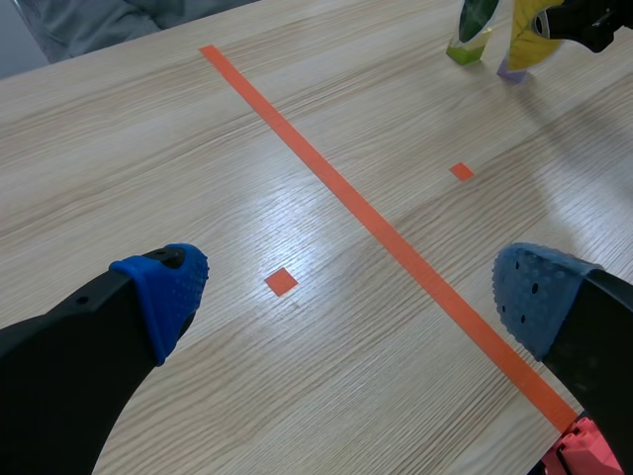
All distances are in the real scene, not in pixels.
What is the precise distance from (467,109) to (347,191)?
0.19 meters

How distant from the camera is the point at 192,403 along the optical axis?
0.27 meters

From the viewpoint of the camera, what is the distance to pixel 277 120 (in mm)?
413

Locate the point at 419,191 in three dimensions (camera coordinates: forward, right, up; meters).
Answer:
(0.373, 0.096, 0.052)

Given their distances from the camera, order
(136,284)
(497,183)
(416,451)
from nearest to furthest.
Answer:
(136,284) < (416,451) < (497,183)

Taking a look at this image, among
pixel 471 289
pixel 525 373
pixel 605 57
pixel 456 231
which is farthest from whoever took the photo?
pixel 605 57

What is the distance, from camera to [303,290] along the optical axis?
0.31m

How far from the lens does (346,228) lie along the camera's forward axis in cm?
34.7

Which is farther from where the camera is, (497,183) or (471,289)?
(497,183)

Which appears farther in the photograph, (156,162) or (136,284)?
(156,162)

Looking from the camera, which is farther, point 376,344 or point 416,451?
point 376,344

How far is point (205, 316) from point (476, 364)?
0.21 metres

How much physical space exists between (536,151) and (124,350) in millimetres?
442

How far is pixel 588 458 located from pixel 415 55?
1.470ft

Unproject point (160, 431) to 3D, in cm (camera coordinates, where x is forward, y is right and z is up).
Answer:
(25.6, -10.6, -12.4)

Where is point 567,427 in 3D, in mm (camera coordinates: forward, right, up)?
(270, 173, -128)

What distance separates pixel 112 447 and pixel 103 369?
0.22 meters

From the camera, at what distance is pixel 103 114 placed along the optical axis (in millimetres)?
405

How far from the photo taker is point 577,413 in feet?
0.90

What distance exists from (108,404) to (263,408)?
0.20 m

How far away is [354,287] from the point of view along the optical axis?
0.32 meters

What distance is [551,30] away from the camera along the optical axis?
376mm

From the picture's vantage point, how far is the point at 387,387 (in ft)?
0.91
